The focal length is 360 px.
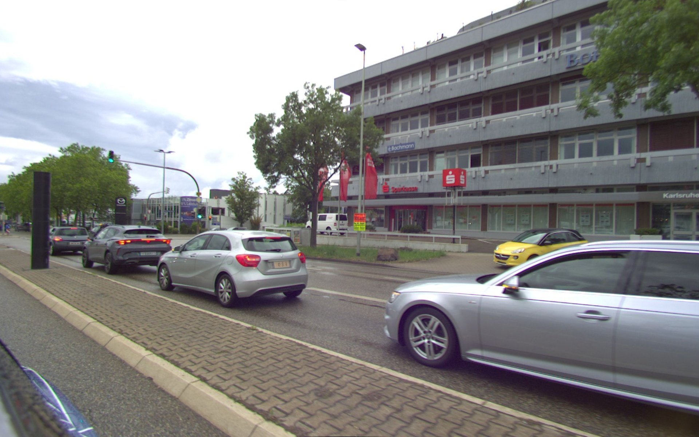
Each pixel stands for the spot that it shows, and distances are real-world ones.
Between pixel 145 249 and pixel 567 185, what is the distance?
995 inches

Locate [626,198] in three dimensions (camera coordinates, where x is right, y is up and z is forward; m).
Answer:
(17.00, 1.09, 21.90)

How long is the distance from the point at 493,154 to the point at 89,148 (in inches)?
2918

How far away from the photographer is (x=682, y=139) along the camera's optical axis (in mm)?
21596

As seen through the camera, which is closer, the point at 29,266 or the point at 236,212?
the point at 29,266

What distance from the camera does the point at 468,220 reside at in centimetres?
3056

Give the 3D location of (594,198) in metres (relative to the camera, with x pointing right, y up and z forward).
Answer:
(15.88, 1.17, 23.00)

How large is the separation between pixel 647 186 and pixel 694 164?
8.80ft

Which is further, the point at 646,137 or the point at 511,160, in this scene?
the point at 511,160

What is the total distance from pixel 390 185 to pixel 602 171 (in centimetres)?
1659

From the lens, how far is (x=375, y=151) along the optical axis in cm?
2268

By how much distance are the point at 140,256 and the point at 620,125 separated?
28.3 m

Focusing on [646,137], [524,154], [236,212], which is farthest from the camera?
[236,212]

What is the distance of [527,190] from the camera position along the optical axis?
1085 inches

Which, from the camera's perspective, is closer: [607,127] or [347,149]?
[347,149]

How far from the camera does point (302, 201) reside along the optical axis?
2865 inches

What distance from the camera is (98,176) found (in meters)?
60.5

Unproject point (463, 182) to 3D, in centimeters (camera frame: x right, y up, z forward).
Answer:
(686, 193, 2089)

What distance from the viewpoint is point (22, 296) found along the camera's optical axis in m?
7.59

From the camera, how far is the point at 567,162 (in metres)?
24.6

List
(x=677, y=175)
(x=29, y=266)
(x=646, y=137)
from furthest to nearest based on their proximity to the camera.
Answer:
(x=646, y=137) > (x=677, y=175) > (x=29, y=266)

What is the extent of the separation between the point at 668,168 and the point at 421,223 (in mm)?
19666

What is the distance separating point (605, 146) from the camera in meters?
28.7
